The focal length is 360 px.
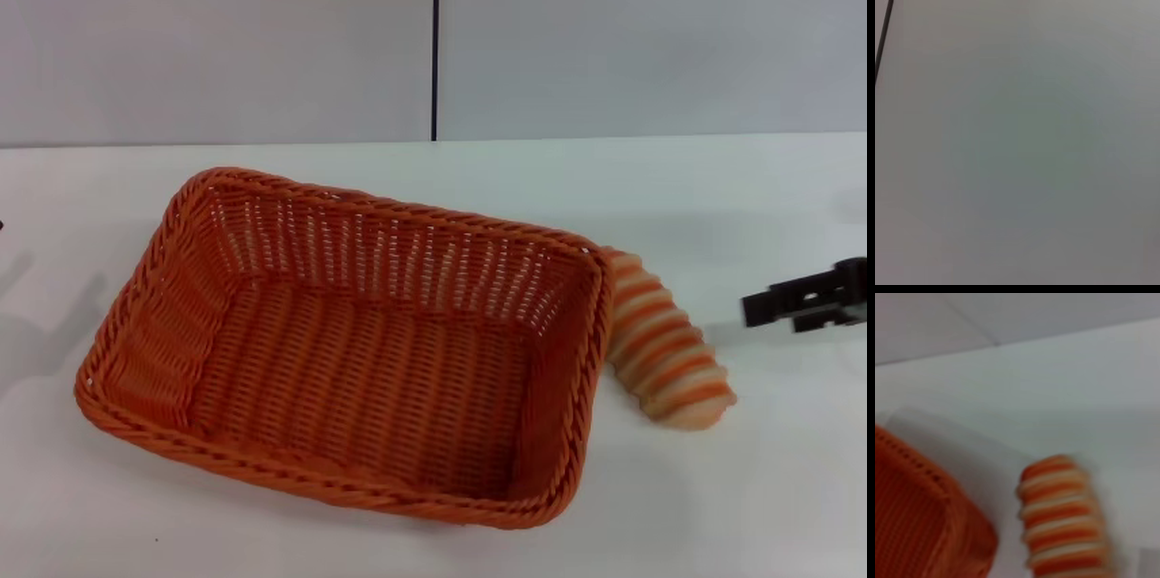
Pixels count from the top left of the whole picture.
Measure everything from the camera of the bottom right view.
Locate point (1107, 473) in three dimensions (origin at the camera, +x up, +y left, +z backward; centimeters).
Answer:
(-3.1, -7.4, -29.5)

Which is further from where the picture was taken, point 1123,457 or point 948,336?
point 948,336

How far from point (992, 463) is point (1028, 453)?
0.142 ft

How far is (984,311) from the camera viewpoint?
13.28 inches

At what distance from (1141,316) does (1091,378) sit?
67 mm

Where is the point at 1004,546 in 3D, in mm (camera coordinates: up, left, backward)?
(-102, 12, -330)

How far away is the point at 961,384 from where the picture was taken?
0.431 metres

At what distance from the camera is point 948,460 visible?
0.399 m

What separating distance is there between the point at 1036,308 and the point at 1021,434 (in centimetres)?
11.8

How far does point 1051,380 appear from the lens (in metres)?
0.359

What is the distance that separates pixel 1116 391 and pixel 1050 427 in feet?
0.226

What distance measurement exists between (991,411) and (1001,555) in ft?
0.487

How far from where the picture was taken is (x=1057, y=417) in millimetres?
342

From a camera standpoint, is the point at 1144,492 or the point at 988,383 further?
the point at 988,383

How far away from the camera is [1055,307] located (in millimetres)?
314

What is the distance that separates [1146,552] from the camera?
0.848 ft

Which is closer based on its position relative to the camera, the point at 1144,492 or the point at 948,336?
the point at 1144,492

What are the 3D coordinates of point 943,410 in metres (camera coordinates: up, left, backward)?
(0.029, 0.088, -0.432)

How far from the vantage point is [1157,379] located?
0.974 feet

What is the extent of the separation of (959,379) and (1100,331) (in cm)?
17.9

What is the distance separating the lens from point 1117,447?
30.1 centimetres
